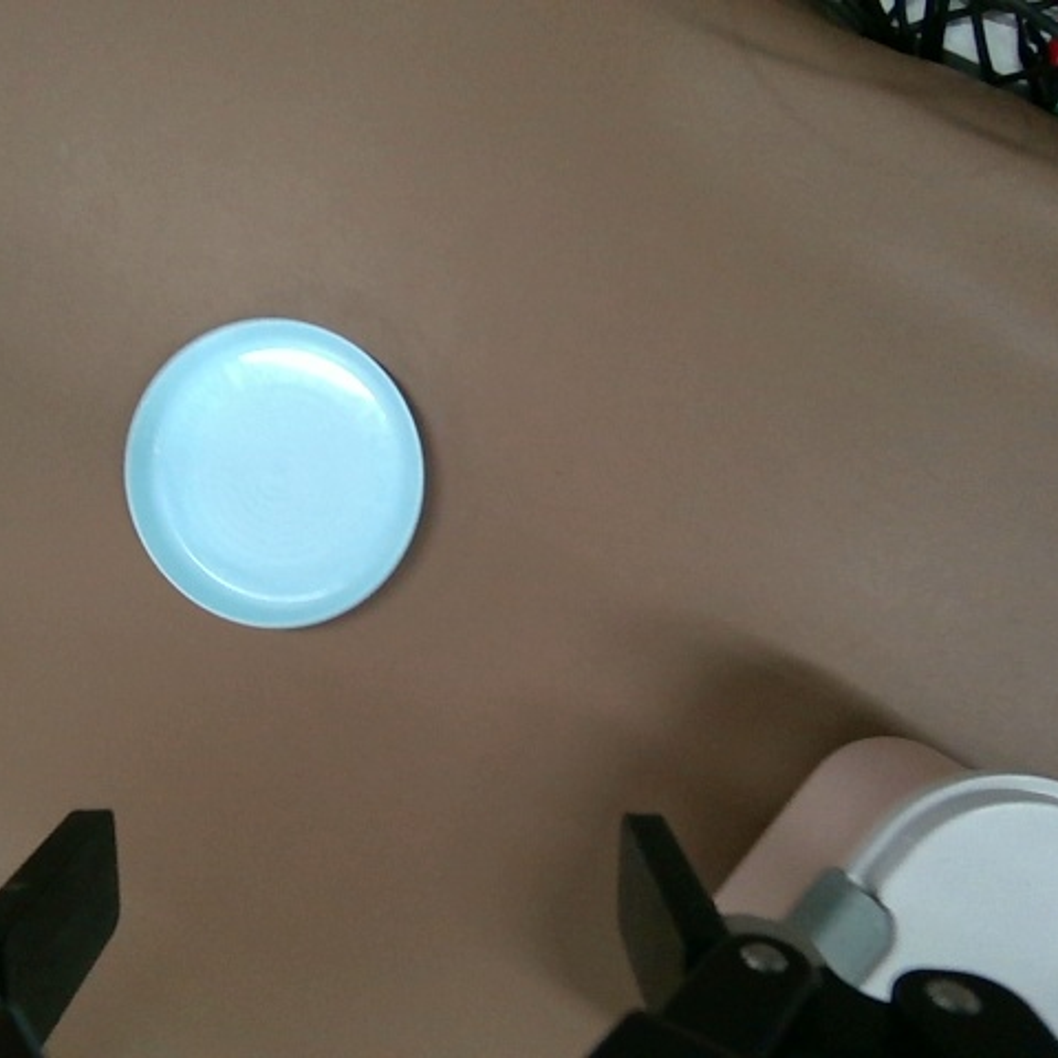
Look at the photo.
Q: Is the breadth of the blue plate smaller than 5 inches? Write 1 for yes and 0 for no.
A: 0
